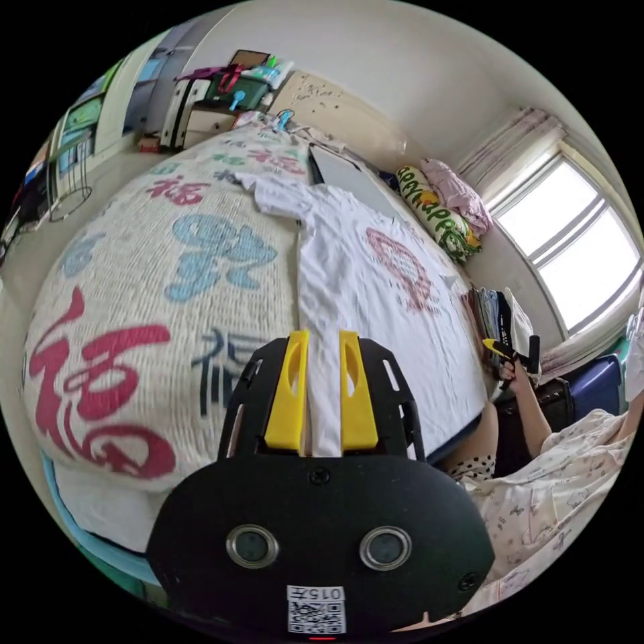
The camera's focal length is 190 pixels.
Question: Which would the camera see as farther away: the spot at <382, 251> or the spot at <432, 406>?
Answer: spot at <382, 251>

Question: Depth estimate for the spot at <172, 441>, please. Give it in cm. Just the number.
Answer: 13.5

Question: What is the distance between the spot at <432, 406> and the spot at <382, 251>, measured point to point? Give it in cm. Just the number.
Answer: 45.1

